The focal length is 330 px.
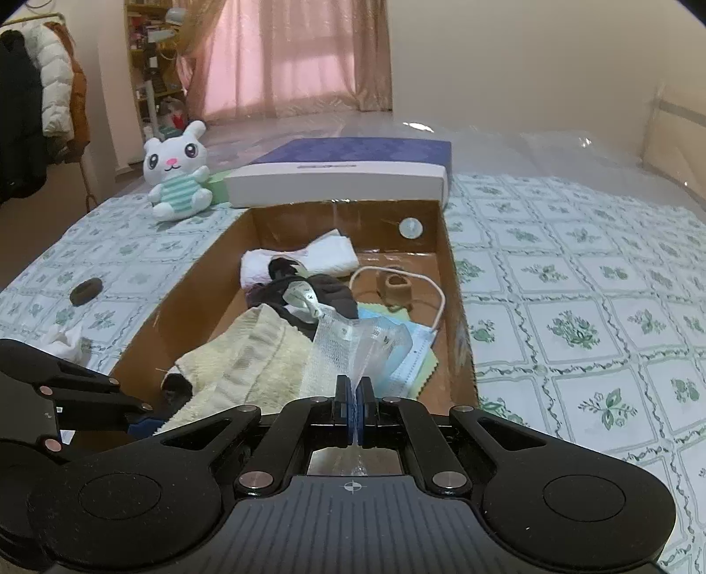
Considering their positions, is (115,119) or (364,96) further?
(364,96)

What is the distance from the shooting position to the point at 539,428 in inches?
7.26

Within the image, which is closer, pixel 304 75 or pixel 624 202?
pixel 624 202

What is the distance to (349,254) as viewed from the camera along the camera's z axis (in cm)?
32.8

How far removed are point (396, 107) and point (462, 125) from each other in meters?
0.27

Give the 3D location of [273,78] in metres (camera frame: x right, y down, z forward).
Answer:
(-0.484, -1.395, 1.659)

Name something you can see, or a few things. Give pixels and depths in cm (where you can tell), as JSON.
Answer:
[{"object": "white cloth", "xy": [66, 342]}, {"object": "purple-topped white box", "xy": [349, 177], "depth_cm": 44.3}, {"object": "dark scrunchie", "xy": [86, 292], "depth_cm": 34.6}, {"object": "blue face mask", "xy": [411, 353]}, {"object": "white towel", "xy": [309, 261]}, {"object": "white cable", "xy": [442, 300]}]

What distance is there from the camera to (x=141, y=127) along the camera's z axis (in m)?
1.45

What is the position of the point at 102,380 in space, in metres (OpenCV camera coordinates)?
(-0.138, 0.042, 0.141)

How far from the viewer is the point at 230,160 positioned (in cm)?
82.9

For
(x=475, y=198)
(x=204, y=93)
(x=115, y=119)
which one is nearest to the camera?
(x=475, y=198)

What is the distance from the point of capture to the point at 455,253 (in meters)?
0.35

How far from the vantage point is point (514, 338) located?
25.0 cm

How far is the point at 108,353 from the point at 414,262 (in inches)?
13.40

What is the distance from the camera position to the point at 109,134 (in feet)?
4.01

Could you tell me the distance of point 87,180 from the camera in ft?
3.90

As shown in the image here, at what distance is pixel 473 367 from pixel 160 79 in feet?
7.21

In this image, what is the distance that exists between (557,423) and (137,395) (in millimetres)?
290
